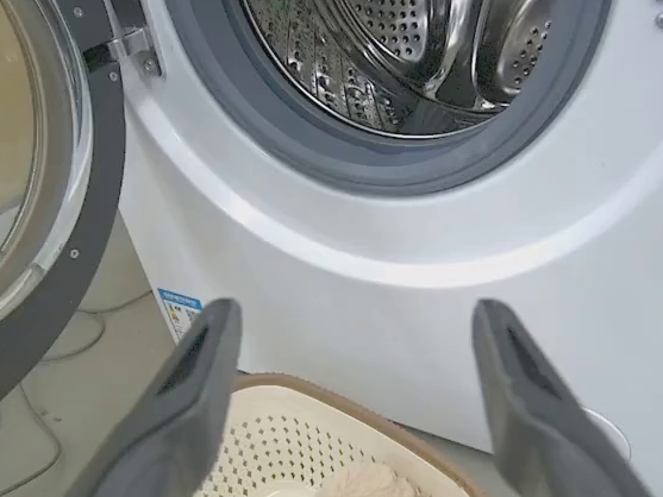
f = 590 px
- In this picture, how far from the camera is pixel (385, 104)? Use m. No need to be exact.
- It's roughly 0.80m from the lens.
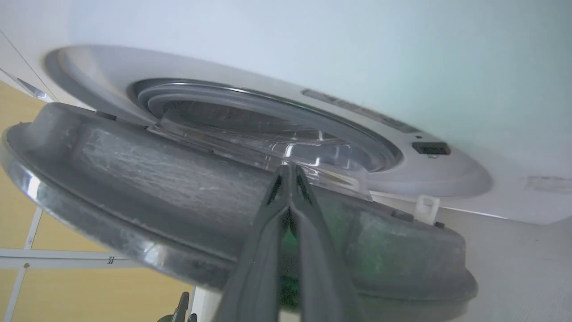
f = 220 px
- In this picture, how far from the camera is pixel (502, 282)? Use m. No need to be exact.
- It's roughly 0.43m from the lens.
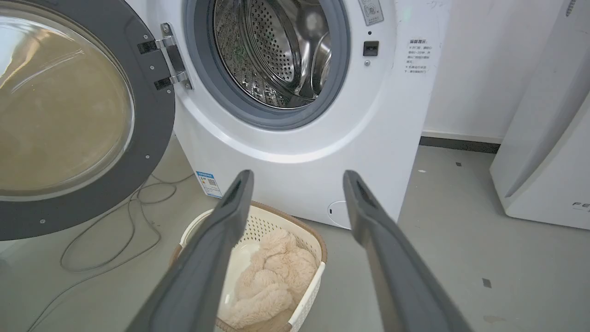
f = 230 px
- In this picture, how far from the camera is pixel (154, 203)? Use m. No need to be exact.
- It's roughly 0.84m from the lens.
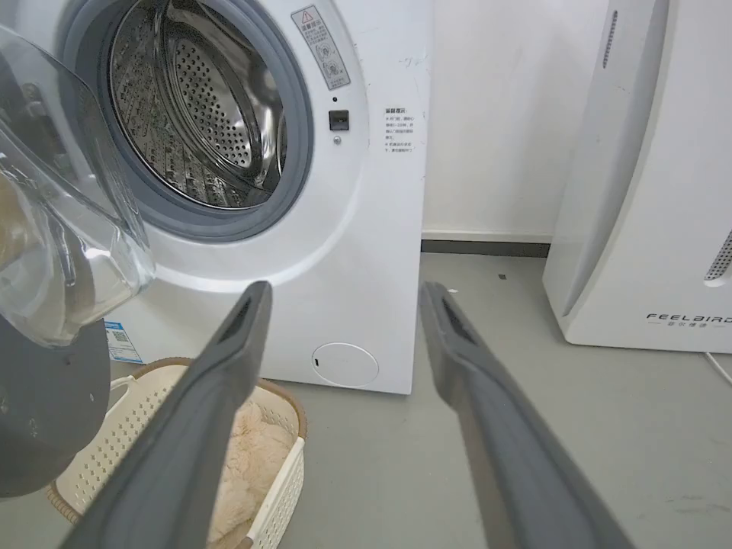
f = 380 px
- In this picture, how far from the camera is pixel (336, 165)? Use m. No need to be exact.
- It's roughly 0.45m from the lens.
